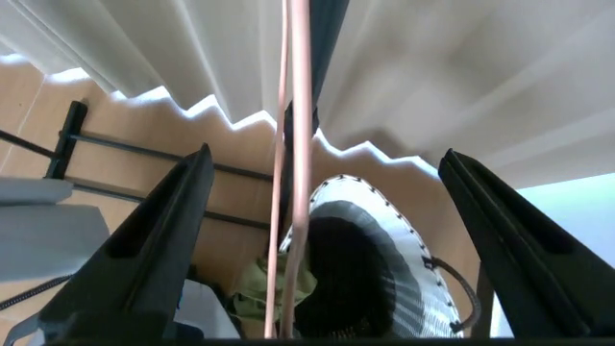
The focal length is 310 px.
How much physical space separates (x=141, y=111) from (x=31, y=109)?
330 millimetres

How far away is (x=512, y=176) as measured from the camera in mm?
933

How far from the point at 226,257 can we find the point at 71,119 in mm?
649

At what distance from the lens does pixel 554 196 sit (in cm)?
80.3

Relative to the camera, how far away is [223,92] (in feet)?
2.95

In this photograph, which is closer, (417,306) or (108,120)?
(417,306)

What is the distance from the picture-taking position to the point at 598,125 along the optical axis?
0.69m

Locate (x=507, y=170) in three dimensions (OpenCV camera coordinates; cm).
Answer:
(62.2, -0.2, 94.6)

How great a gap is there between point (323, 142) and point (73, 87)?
0.83 metres

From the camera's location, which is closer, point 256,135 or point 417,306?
point 417,306

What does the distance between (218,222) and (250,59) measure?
0.53 m

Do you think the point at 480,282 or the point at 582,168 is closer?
the point at 582,168

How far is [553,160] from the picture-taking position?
801mm

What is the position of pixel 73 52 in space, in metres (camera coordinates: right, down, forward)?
(-0.570, -0.294, 0.769)

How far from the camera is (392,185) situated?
1102mm

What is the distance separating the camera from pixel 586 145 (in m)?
0.72

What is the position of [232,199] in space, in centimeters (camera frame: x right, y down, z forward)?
(-23.1, 9.0, 100.6)

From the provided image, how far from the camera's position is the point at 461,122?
33.05 inches

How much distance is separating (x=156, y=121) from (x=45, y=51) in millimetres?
331

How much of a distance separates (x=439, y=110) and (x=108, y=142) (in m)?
0.98

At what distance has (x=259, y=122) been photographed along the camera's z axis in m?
1.05
